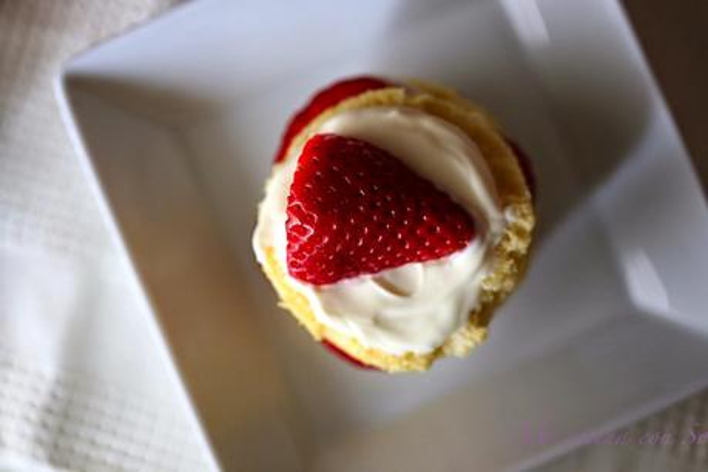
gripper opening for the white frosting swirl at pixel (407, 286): 2.0 inches
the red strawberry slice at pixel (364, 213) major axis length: 1.5 inches
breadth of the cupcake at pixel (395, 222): 2.4 inches
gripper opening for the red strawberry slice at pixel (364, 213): 1.0 inches
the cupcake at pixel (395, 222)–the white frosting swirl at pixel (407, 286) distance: 0.7 inches
